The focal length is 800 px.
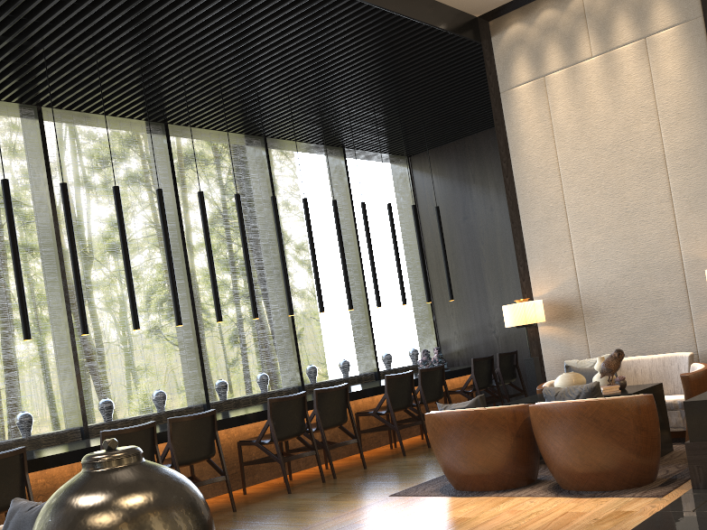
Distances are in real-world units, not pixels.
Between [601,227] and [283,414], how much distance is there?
131 inches

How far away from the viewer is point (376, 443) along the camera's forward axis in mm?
8849

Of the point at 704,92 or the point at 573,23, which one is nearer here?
the point at 704,92

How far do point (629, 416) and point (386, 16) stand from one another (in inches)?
163

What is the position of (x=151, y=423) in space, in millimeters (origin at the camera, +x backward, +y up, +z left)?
(-5808, -1165, 1494)

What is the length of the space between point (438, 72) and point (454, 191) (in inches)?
130

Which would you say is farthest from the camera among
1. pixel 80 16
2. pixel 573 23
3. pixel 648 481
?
pixel 573 23

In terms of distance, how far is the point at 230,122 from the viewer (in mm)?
9356

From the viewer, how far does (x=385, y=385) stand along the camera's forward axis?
7.98 m

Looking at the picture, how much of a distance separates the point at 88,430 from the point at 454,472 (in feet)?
12.7

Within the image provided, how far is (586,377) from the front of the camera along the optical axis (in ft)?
22.3

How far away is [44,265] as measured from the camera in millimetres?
7898

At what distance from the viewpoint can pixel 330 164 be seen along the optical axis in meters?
11.4

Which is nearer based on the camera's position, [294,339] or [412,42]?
[412,42]

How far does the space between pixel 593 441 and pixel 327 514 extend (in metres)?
1.92

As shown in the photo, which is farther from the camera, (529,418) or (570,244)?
(570,244)

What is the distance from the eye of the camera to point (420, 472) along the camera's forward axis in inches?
264

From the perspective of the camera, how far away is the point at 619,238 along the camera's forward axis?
23.7 feet

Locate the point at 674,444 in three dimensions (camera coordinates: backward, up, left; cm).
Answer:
(-618, -140, -251)

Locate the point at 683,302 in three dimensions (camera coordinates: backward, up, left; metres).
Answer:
(-6.86, -0.32, -2.81)

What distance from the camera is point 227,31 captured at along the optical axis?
6897 mm

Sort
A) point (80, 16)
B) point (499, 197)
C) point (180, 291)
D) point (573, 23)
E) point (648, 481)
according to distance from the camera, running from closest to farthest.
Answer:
point (648, 481) → point (80, 16) → point (573, 23) → point (180, 291) → point (499, 197)

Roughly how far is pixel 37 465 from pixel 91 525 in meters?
4.85
